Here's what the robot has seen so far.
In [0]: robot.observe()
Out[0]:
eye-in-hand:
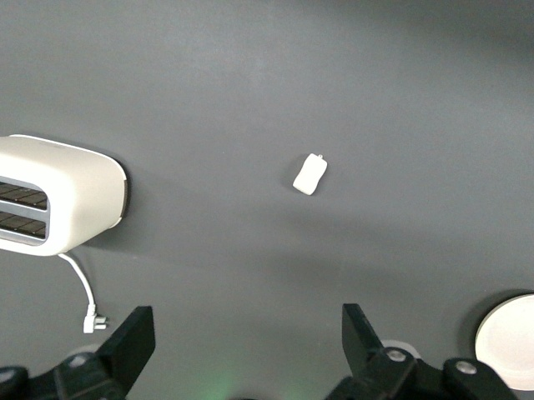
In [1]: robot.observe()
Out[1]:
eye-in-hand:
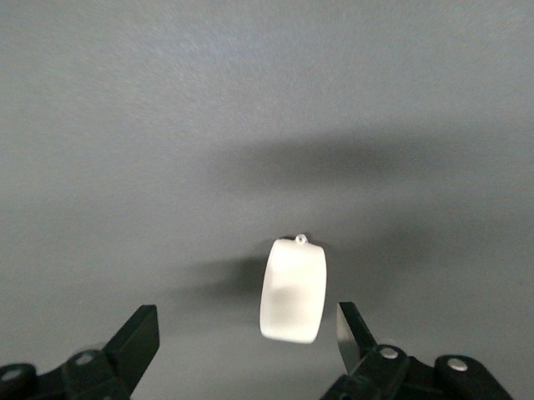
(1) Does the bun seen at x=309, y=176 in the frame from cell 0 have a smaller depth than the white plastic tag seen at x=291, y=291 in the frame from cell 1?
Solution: no
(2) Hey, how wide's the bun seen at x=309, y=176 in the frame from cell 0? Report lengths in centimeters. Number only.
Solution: 3.5
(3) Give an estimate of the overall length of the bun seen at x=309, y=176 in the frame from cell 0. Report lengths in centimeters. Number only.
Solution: 7.0
